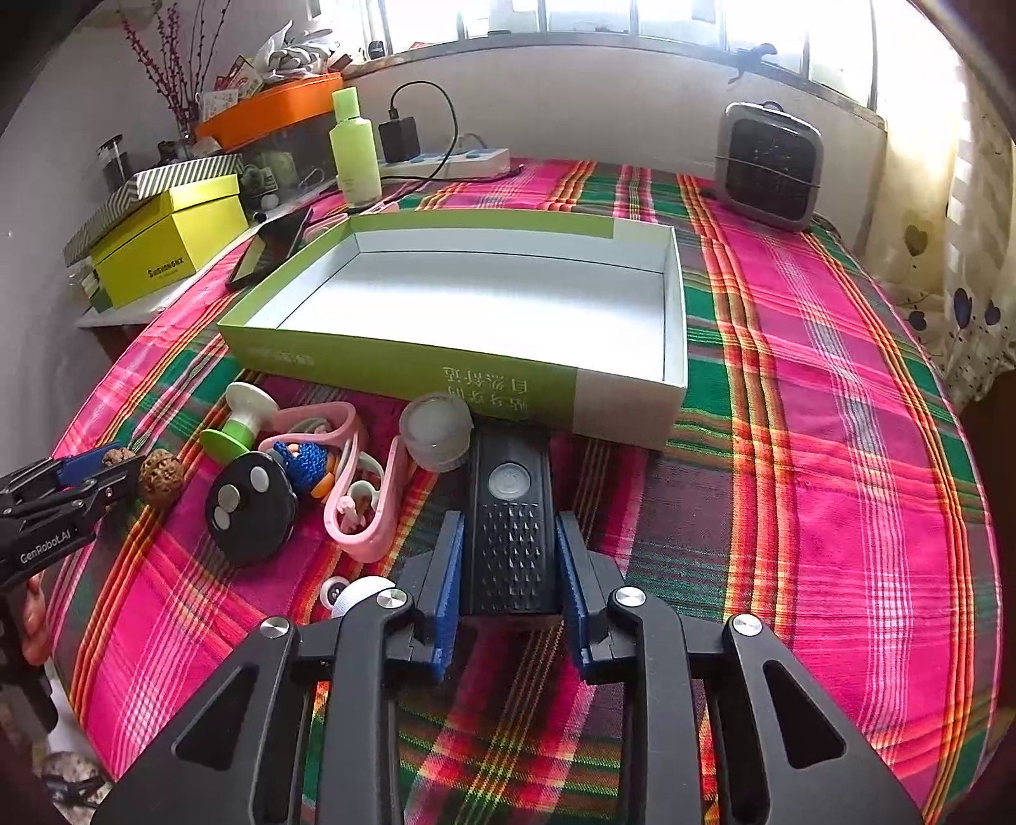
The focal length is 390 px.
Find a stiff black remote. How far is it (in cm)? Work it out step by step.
Position in the image: (510, 508)
Endpoints: (466, 518), (554, 518)
Apparent span = 554 - 466 = 88 px
Physical span: about 2.5 cm
Distance from the camera = focal length * physical span / apparent span = 390 * 2.5 / 88 = 11.1 cm
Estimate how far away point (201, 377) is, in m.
0.209
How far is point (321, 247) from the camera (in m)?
0.242
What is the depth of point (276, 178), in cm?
47.4
